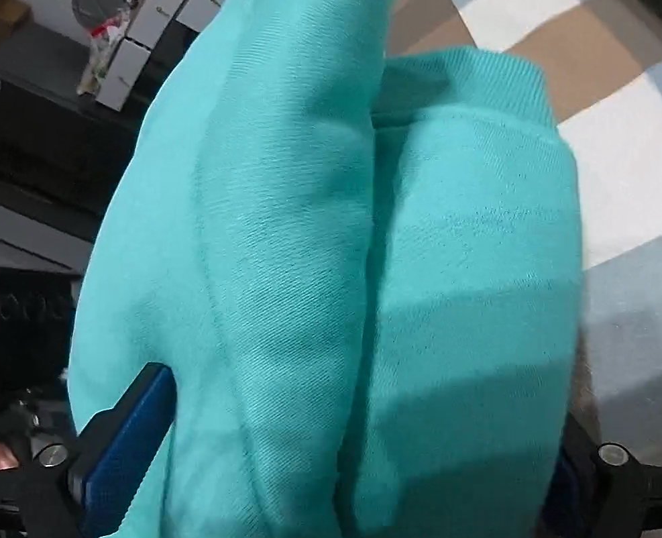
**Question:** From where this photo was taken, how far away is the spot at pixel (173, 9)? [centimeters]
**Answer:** 130.9cm

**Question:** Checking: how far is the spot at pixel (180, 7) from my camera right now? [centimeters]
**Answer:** 131.3cm

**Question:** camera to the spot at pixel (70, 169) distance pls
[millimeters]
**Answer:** 2028mm

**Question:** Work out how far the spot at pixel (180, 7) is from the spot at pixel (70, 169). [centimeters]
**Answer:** 126.0cm

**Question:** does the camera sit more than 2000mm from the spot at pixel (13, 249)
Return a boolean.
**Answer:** true

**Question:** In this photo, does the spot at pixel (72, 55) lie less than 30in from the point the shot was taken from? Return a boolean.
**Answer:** false

